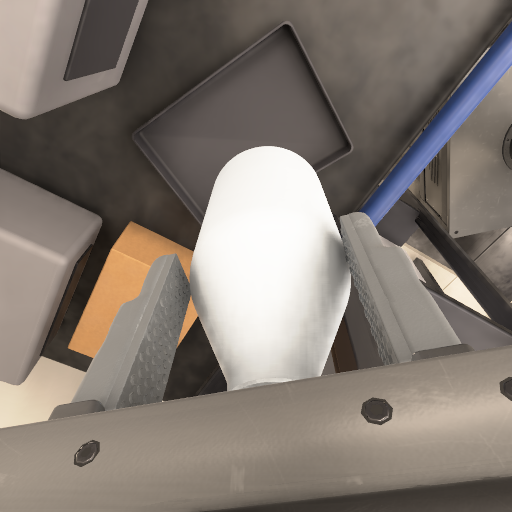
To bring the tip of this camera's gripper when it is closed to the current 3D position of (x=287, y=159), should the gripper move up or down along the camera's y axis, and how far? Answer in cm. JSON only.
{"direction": "up", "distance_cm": 5.2}

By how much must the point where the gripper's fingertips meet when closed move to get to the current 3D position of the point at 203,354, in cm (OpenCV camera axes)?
(-9.6, 17.6, 51.3)

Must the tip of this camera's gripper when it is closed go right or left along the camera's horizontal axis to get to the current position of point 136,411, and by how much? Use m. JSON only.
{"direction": "left", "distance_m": 0.025}

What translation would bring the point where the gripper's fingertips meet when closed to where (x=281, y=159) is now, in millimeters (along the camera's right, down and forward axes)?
(12, -51, 46)

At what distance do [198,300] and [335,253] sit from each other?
0.056m

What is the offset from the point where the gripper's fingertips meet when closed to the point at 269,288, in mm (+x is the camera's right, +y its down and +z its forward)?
(2, 11, -33)

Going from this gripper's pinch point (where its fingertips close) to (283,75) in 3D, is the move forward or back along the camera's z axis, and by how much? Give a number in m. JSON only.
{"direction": "forward", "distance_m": 0.273}

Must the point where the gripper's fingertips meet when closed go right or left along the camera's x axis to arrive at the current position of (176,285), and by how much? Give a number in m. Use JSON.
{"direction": "left", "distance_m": 0.033}

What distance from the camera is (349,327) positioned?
0.298 metres

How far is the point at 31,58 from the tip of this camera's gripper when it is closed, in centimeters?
21.0

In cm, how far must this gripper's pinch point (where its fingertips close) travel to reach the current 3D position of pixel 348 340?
16.3

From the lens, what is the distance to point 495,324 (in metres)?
0.560

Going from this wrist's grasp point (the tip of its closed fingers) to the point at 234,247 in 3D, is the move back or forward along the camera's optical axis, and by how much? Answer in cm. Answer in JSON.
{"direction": "back", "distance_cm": 1.9}

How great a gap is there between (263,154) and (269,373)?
13.7cm

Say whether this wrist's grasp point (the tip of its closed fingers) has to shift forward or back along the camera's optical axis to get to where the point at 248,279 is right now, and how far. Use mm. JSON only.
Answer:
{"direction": "back", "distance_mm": 29}

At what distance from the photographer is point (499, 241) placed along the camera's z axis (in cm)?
146.3

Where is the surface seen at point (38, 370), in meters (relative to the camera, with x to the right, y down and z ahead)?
(-0.564, 0.297, 0.969)

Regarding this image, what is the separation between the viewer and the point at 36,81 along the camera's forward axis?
0.818ft

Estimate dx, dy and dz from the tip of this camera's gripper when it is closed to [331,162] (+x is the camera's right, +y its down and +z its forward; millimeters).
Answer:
(90, -114, 302)

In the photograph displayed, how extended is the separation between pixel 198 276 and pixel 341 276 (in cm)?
5.5
